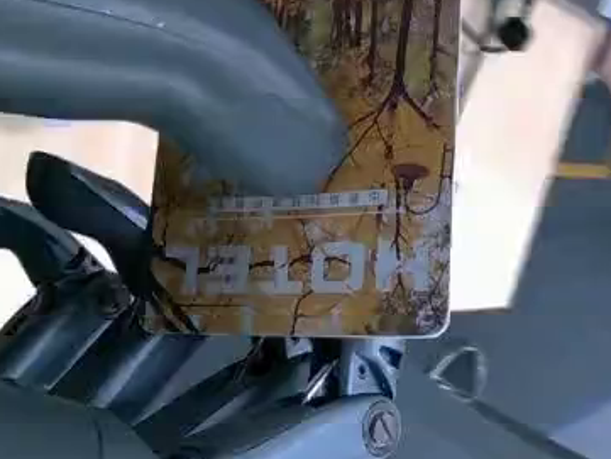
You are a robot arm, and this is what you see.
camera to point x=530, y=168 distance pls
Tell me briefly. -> Roughly 63.5 cm.
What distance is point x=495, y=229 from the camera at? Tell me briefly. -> The camera is 62.5 cm from point x=495, y=229.
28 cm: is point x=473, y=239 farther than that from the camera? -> yes
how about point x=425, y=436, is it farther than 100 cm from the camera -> yes
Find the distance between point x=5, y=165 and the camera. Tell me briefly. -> Estimated at 30.5 cm.
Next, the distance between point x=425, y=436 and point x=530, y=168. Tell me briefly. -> About 106.0 cm.
